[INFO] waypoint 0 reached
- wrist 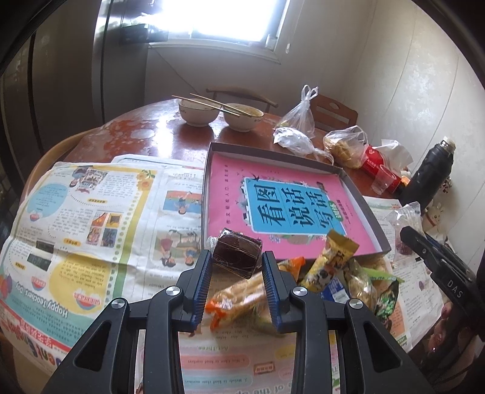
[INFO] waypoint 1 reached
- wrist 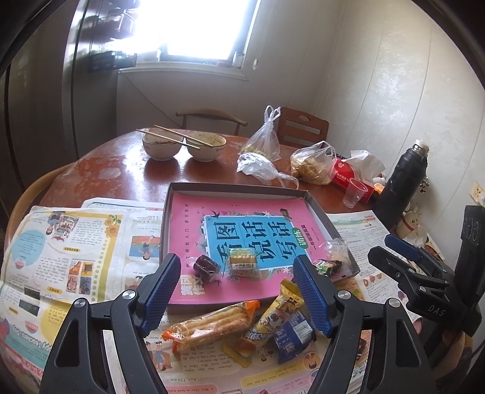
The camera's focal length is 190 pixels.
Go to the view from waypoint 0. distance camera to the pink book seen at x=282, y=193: 12.1 inches.
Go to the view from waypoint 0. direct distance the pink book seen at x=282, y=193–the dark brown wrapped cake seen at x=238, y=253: 8.1 inches.
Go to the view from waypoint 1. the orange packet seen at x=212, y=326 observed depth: 6.2 inches.
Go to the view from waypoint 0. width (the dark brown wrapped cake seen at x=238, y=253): 1.2 inches.
